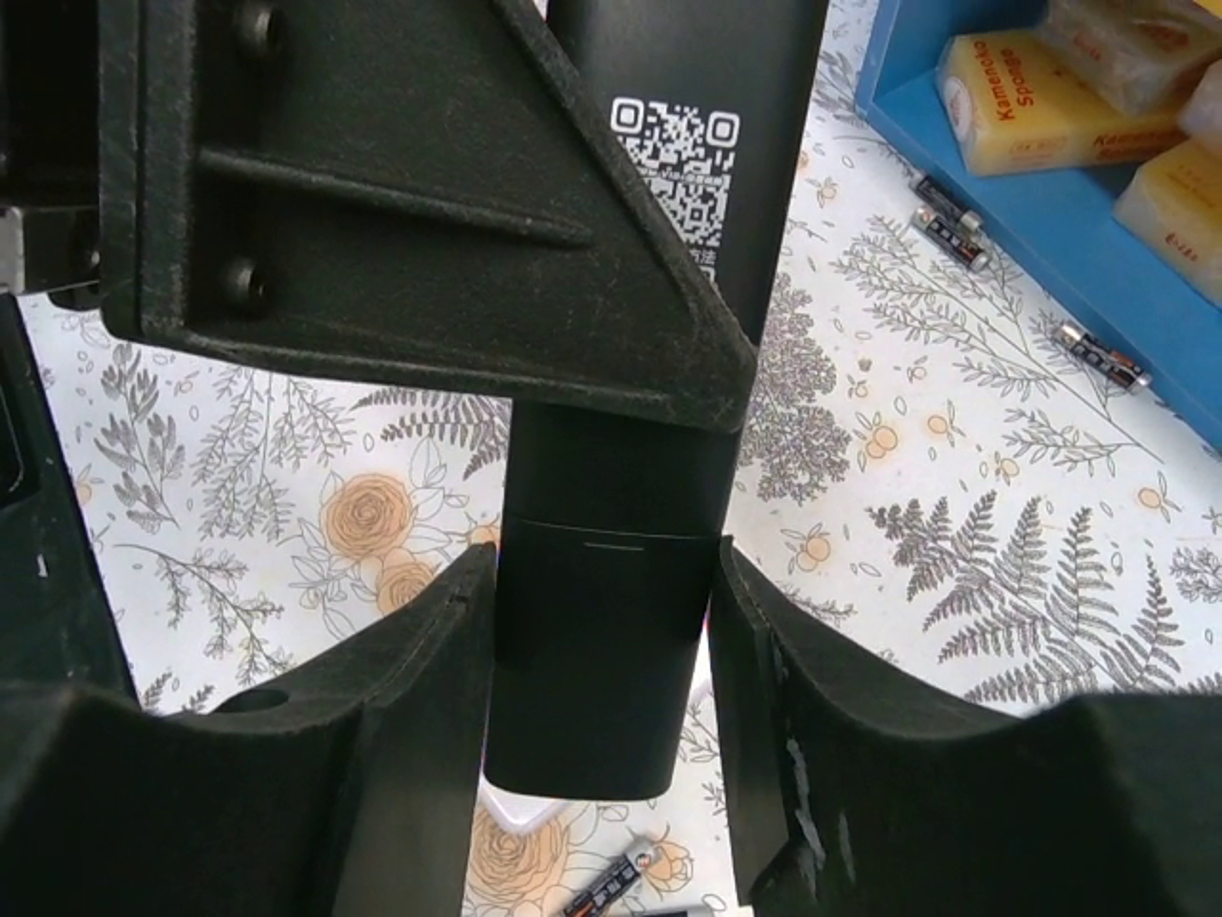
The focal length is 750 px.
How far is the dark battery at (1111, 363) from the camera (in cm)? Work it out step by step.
Actual span ~ 4.3 cm
Edges: (1058, 329), (1146, 386)
Span in the image = sqrt((1146 - 1058)**2 + (386 - 329)**2) = 105 px
Depth = focal length * actual span / span in the image = 750 * 4.3 / 105 = 30.7 cm
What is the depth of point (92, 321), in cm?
38.1
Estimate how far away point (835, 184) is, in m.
0.382
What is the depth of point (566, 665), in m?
0.140
